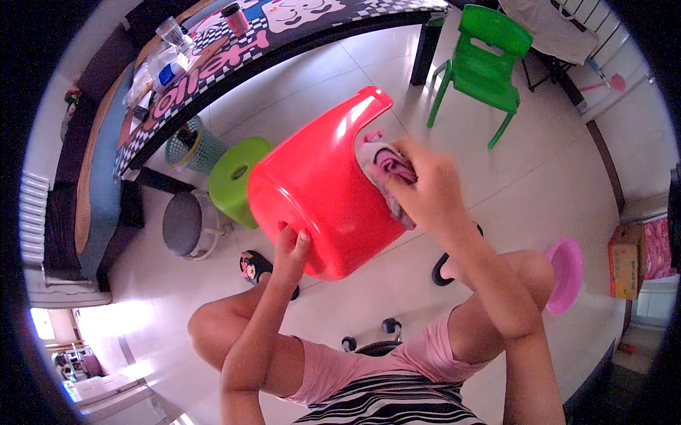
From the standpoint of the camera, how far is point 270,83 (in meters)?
0.821

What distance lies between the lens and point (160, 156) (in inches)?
23.58

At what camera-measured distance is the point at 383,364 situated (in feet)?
1.351

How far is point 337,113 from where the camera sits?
0.975 ft

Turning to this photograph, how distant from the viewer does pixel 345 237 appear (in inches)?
11.79

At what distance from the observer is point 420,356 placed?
38.9 centimetres

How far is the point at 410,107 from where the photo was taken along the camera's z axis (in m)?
0.790

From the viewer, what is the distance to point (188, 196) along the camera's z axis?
25.51 inches

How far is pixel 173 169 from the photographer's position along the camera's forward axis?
0.618 metres

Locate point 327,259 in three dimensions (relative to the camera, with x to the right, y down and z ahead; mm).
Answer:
(-34, 58, 302)

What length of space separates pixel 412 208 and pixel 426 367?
1.195 ft

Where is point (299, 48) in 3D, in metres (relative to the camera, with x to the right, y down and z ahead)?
(-0.132, -0.430, 0.416)

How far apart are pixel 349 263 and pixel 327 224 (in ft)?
0.220

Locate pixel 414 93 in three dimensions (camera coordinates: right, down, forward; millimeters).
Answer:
(264, -522, 777)
